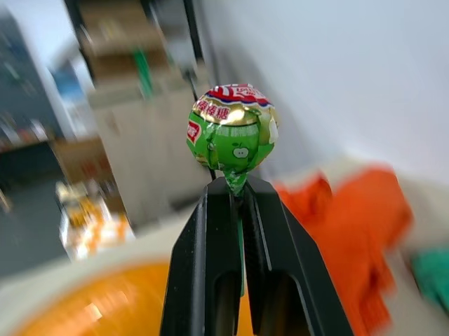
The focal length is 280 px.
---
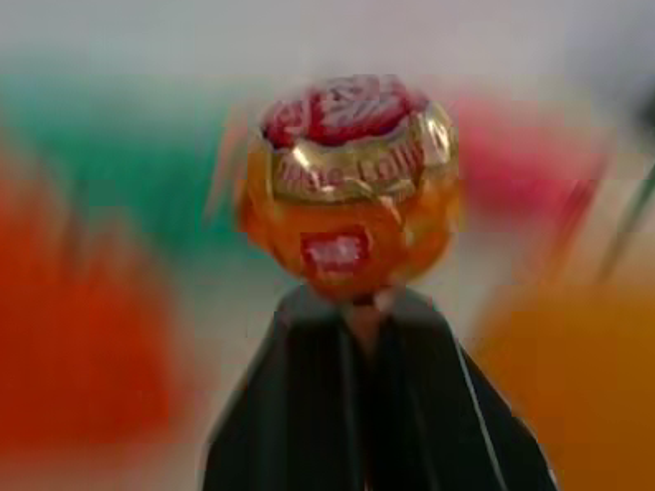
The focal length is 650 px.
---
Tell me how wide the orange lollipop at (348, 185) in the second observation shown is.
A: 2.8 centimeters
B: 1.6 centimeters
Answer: A
